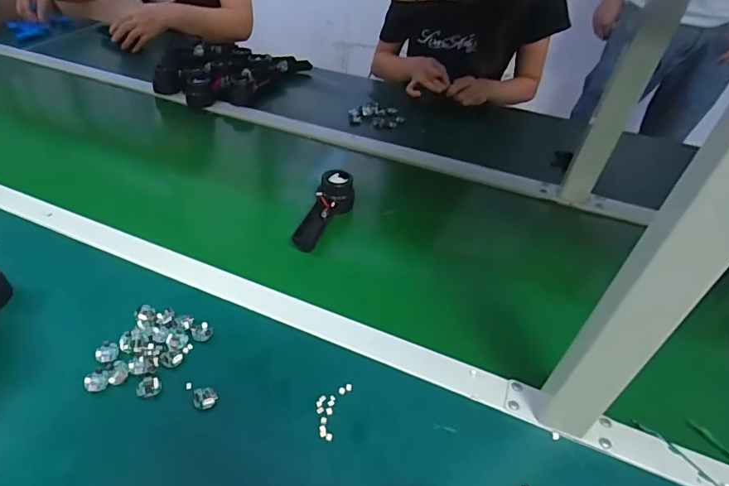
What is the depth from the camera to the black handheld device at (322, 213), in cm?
70.6
